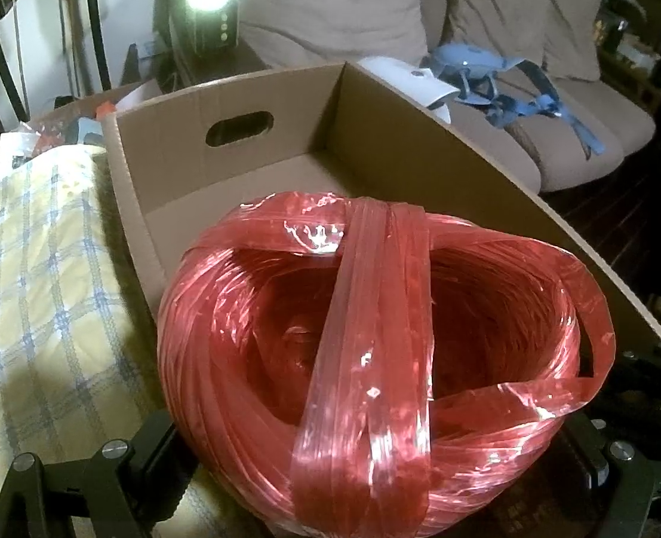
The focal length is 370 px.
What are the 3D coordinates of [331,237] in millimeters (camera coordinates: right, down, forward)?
(0, -8, 93)

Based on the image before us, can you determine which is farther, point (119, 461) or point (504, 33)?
point (504, 33)

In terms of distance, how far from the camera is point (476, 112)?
2.549 feet

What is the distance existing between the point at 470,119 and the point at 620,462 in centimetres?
83.1

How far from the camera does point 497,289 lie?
0.099 meters

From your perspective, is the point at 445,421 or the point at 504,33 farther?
the point at 504,33

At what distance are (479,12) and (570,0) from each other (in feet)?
2.224

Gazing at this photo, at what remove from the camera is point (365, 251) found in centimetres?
8.6

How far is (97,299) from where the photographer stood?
0.184m

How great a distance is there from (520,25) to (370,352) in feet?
4.573

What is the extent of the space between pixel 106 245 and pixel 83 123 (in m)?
0.481

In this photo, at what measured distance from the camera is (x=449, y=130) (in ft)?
0.880

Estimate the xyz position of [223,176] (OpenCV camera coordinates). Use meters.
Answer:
(-0.112, -0.095, 0.361)

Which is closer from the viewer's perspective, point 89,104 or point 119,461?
point 119,461

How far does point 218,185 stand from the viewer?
360 millimetres

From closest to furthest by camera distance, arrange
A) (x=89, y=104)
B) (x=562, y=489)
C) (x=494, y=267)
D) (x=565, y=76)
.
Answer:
(x=562, y=489)
(x=494, y=267)
(x=89, y=104)
(x=565, y=76)

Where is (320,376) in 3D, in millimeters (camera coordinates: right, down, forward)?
(-2, 20, 68)

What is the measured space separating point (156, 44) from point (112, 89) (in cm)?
19.9

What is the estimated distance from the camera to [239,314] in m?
0.094

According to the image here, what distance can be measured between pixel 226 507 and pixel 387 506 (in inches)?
4.54

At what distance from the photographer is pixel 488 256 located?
9.5 centimetres

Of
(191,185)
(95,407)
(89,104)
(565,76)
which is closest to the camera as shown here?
(95,407)

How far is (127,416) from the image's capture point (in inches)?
5.90
